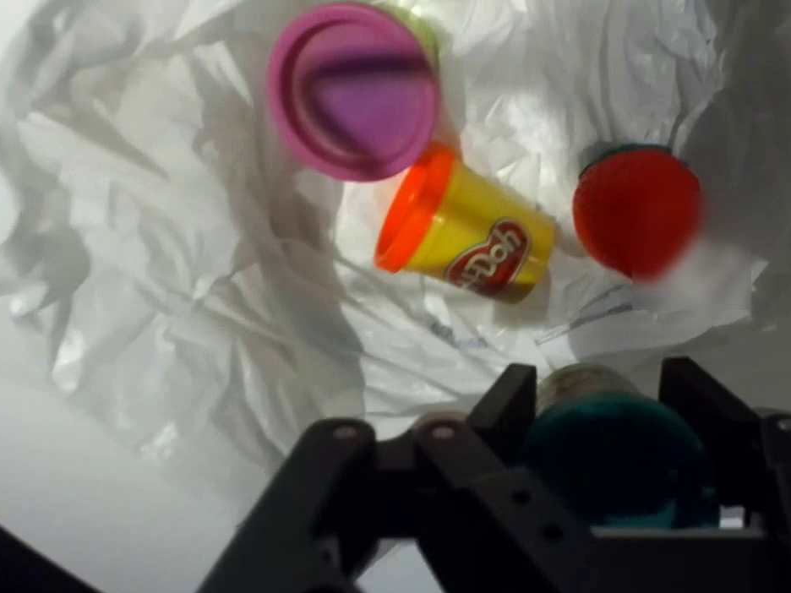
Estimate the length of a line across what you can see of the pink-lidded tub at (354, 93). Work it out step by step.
True span ≈ 5.0 cm
Edge pixels: (280, 133), (426, 50)
Span in the image = sqrt((426 - 280)^2 + (133 - 50)^2) = 168 px
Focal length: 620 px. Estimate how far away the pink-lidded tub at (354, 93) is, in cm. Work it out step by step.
Depth = focal length * true span / span in the image = 620 * 5.0 / 168 = 18.5 cm
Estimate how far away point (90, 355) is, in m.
0.179
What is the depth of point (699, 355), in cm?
26.8
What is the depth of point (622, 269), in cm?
21.7
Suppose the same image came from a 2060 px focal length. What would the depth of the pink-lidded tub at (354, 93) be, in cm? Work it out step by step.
Depth = focal length * true span / span in the image = 2060 * 5.0 / 168 = 61.3 cm
